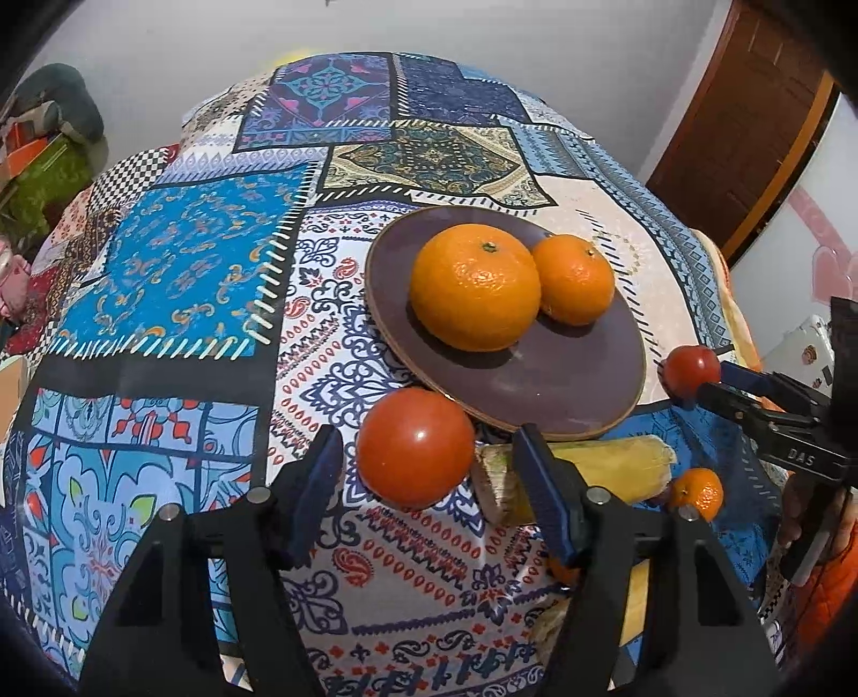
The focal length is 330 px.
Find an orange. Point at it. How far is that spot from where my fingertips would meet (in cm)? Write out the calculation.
Where the fingertips would meet: at (429, 432), depth ≈ 13.1 cm
Orange: at (475, 291), depth ≈ 14.2 cm
Ahead = object depth − fingertip depth = 14.2 − 13.1 = 1.1 cm
Right of the fingertips ≈ 2.0 cm
Down from the fingertips ≈ -5.9 cm
Total distance = √(ahead² + right² + down²) = √(1.1² + 2.0² + (-5.9)²) = 6.3 cm
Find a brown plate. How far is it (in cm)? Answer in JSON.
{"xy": [570, 380], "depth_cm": 18.1}
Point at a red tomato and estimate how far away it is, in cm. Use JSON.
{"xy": [415, 439], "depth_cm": 10.7}
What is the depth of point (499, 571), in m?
0.113
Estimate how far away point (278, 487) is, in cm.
7.6
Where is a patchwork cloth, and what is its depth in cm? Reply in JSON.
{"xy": [213, 330], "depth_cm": 15.6}
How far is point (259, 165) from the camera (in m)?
0.294
